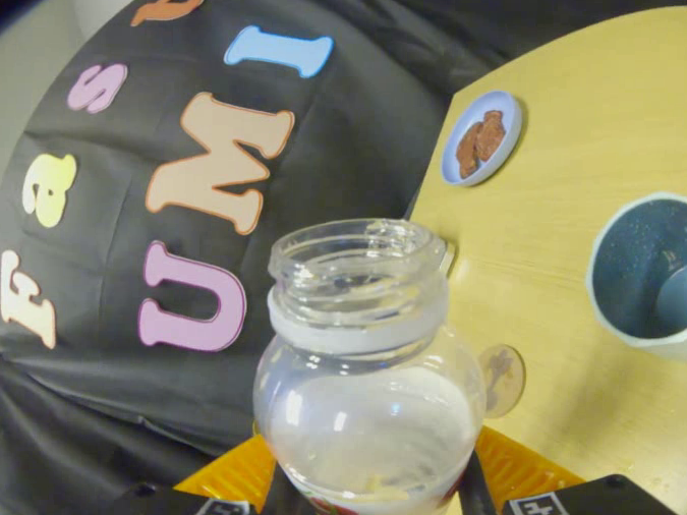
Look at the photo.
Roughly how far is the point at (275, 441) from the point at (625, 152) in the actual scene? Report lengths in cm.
Looks like 37.8 cm.
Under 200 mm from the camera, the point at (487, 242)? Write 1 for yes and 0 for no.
0
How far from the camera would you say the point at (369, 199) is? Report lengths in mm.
The depth is 807 mm.
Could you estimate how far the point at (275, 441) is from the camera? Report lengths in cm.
I'd say 8.2 cm.
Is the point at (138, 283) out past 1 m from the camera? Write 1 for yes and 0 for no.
0
